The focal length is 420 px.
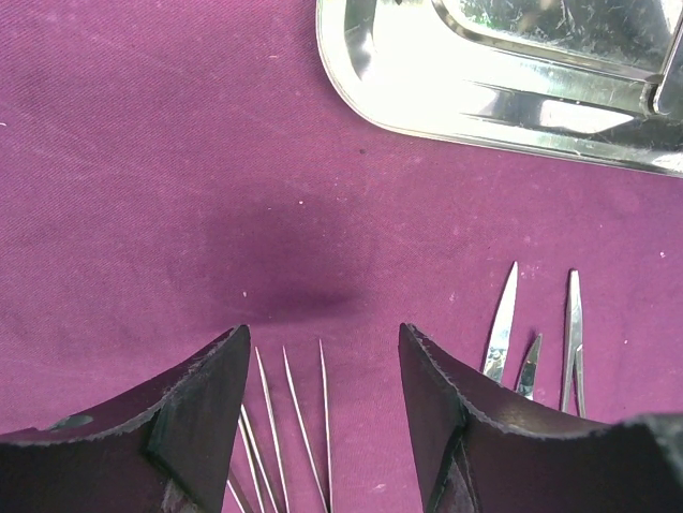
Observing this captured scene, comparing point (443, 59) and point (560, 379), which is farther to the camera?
point (560, 379)

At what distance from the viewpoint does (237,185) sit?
6.02 inches

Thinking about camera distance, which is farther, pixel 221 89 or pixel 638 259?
pixel 638 259

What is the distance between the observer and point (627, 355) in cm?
22.0

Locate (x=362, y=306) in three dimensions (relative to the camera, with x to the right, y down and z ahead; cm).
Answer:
(0.9, 2.1, 17.9)

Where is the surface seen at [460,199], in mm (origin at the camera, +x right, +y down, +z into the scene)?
(49, -24, 172)

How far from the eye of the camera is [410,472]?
218mm

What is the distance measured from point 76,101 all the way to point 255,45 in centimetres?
6.0

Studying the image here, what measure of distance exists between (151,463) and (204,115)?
0.366 feet

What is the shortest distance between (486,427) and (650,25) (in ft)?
0.600

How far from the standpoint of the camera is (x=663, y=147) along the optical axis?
180 mm

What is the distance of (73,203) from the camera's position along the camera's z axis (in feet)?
0.473

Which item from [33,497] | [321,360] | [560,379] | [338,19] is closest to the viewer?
[33,497]

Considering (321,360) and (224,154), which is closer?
(224,154)

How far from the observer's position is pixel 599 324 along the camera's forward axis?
8.23 inches

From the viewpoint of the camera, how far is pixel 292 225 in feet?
0.532

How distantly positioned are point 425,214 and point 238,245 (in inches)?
2.98

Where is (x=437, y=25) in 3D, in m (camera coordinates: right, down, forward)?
(0.034, -0.081, 0.146)

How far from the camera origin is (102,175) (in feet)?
0.469

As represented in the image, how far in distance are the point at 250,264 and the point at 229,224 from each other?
17 mm

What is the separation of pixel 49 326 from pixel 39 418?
0.137ft

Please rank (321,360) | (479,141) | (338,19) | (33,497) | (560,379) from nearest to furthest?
(33,497)
(338,19)
(479,141)
(321,360)
(560,379)

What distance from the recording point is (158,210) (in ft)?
0.494
